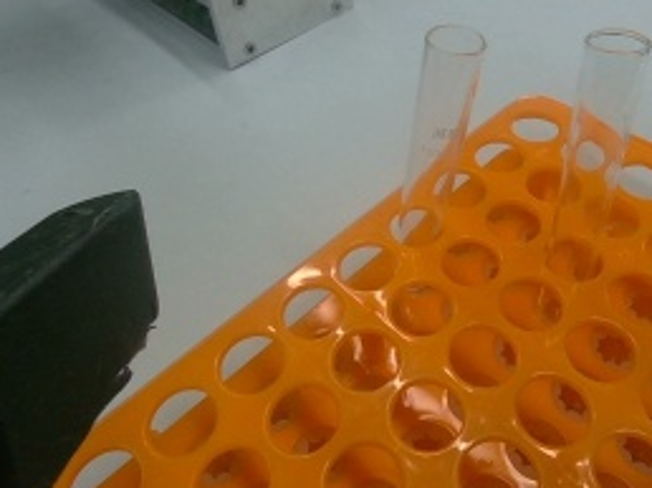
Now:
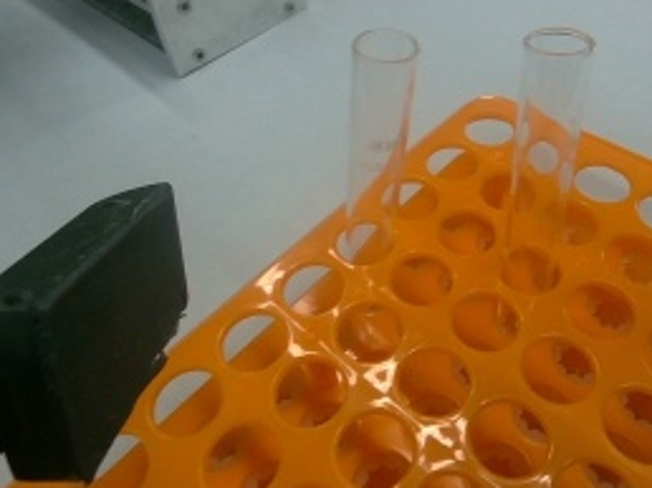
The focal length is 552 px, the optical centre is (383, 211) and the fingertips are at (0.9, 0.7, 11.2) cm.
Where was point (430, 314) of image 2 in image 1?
[478, 294]
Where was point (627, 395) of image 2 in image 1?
out of view
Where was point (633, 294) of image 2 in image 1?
out of view
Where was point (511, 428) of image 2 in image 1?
[550, 407]
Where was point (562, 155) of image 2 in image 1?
[609, 154]
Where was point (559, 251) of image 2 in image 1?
[602, 243]
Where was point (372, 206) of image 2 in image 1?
[426, 192]
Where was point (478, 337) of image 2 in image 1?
[522, 320]
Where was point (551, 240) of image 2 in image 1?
[595, 232]
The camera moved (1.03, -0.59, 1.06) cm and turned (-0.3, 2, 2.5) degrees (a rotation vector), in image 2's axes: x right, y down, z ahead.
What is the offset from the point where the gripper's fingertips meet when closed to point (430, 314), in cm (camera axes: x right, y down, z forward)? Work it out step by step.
In image 1: (478, 294)
Lens distortion: small
Without the rotation = (478, 294) rotated by (0.3, -2, -2.5) degrees = (462, 287)
Parallax in x = 462 - 430 = 32 px
Pixels from centre = 462 - 383 = 79 px
Depth = (focal length · move right - pixels from centre · move ahead) / parallax = (552 · 1.03 - 79 · 1.06) / 32 = (568.56 - 83.74) / 32 = 484.82 / 32 = 15.2 cm
Right of the camera = (x - centre x) · depth / focal length = (430 - 383) · 15.2 / 552 = 1.3 cm
Down from the camera = (y - centre y) · depth / focal length = (314 - 211) · 15.2 / 552 = 2.8 cm
From the fingertips = (right, down, depth) - fingertips = (1.3, 2.8, 15.2) - (0.9, 0.7, 11.2) = (0.4, 2.1, 4.0) cm
If I closed now, would that point be between the fingertips? no
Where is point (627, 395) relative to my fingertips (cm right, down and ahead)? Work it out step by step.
In image 1: out of view, so can't triangulate
Depth by eye ≈ 13.7 cm
Right of the camera = (x - centre x) · depth / focal length = (627 - 383) · 13.7 / 552 = 6.1 cm
Down from the camera = (y - centre y) · depth / focal length = (395 - 211) · 13.7 / 552 = 4.6 cm
From the fingertips = (right, down, depth) - fingertips = (6.1, 4.6, 13.7) - (0.9, 0.7, 11.2) = (5.2, 3.9, 2.5) cm
If I closed now, would that point be between the fingertips? no
